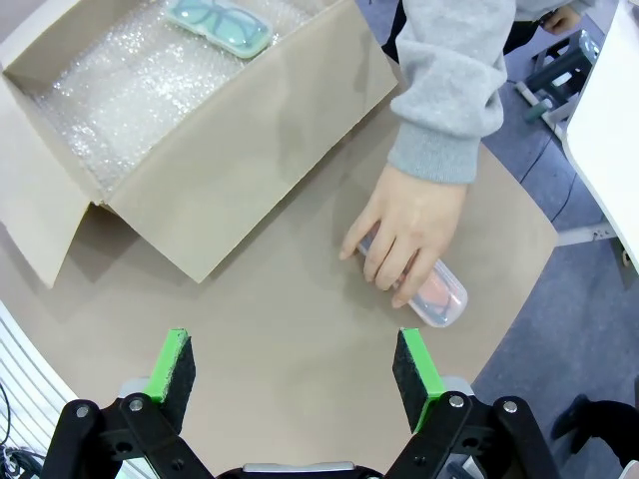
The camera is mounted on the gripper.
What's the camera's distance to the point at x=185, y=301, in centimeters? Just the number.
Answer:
37.7
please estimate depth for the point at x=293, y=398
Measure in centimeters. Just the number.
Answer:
38.5
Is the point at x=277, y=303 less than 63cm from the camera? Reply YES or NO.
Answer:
YES
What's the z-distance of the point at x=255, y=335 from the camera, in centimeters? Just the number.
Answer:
38.6
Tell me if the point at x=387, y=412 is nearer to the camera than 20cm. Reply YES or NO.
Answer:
NO
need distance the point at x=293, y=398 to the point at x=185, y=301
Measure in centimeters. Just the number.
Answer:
16.3
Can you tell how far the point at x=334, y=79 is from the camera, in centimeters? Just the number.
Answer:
36.6
